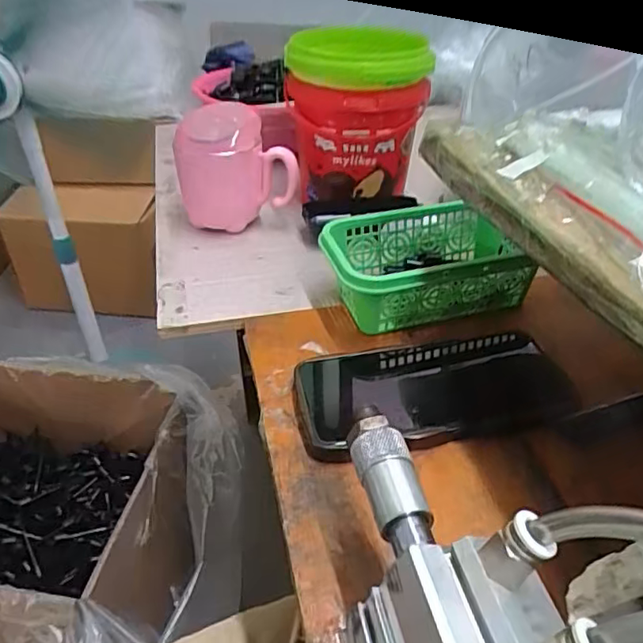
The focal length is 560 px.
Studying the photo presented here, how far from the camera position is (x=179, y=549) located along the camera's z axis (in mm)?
664

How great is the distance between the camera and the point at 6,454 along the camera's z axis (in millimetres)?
813

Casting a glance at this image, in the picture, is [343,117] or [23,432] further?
[23,432]

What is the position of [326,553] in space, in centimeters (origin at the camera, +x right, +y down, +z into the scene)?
(0.3, 11.3, 27.5)

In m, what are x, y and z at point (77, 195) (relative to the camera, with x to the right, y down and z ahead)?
(-0.688, -0.357, 1.587)

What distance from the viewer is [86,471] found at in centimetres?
79.8

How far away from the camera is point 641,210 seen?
0.740 ft

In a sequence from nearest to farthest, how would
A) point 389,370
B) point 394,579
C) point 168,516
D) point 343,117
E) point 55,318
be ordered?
point 394,579
point 389,370
point 343,117
point 168,516
point 55,318

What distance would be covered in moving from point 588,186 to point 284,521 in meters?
0.22

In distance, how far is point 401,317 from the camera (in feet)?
1.33

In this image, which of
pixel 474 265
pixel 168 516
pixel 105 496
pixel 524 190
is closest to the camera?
pixel 524 190

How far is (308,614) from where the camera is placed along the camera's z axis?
0.825 ft

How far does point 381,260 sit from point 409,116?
0.15 m

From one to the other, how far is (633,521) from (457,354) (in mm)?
285

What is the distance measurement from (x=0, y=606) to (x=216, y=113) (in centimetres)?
49.0

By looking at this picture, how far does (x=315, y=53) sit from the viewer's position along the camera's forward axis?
0.51m

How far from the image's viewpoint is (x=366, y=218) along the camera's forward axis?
0.43m

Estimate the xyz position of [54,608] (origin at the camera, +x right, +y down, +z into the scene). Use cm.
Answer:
(-24.7, 26.5, 51.9)

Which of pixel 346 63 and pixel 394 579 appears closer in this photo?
pixel 394 579

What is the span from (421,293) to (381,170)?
18.5cm

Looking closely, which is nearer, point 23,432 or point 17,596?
point 17,596

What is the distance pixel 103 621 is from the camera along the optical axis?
1.694ft

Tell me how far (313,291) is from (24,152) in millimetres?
745
